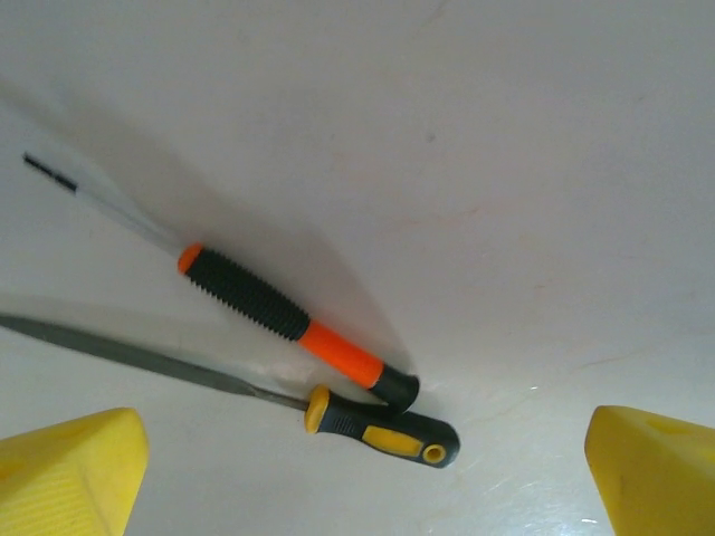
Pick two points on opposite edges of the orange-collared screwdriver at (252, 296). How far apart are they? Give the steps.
Real size ≈ 14.9 cm
Endpoints: (26, 153), (414, 399)
Apparent size = √((414 − 26)² + (399 − 153)²) = 459 px
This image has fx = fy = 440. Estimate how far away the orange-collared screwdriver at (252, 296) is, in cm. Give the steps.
Distance = focal length × real size ÷ apparent size = 440 × 14.9 ÷ 459 = 14.3 cm
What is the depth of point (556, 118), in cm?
15.2
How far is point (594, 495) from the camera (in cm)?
20.8
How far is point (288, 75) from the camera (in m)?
0.135
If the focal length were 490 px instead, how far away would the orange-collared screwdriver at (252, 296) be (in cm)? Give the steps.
Distance = focal length × real size ÷ apparent size = 490 × 14.9 ÷ 459 = 15.9 cm
